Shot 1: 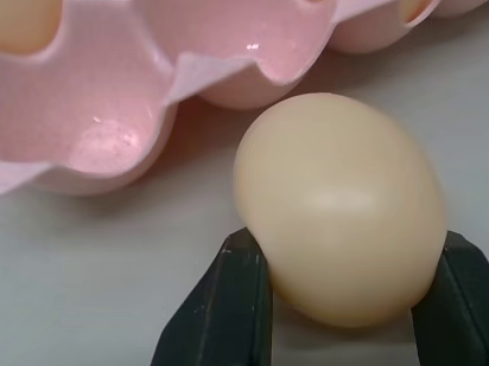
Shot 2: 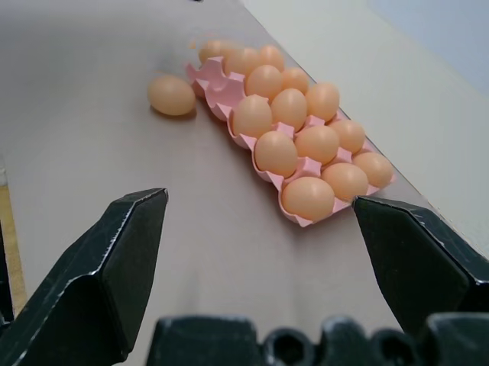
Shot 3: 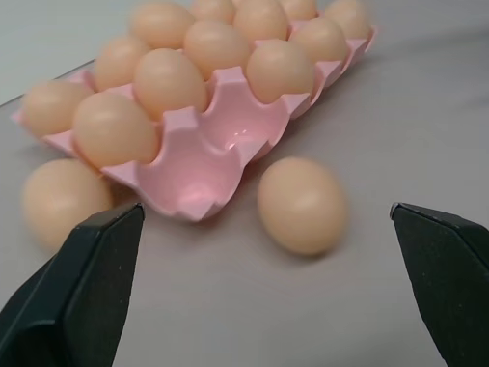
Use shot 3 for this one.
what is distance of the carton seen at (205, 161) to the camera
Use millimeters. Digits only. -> 196
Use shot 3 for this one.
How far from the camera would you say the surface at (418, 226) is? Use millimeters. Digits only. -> 93
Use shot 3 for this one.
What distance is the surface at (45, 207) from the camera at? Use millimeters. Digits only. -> 161
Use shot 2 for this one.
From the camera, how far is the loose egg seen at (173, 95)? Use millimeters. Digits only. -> 293
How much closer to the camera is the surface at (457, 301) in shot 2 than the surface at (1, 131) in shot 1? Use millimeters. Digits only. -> 51
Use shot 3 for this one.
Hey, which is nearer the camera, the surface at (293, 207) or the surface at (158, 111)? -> surface at (293, 207)
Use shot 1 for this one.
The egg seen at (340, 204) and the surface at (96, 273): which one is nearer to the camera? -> egg seen at (340, 204)
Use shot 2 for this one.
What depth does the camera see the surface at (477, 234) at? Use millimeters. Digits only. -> 332
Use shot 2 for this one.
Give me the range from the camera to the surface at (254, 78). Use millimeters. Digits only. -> 320
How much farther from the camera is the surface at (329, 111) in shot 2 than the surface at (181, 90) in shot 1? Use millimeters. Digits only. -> 234
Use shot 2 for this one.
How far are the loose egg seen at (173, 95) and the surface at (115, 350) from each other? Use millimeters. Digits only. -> 260
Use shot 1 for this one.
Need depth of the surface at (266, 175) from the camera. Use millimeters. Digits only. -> 89
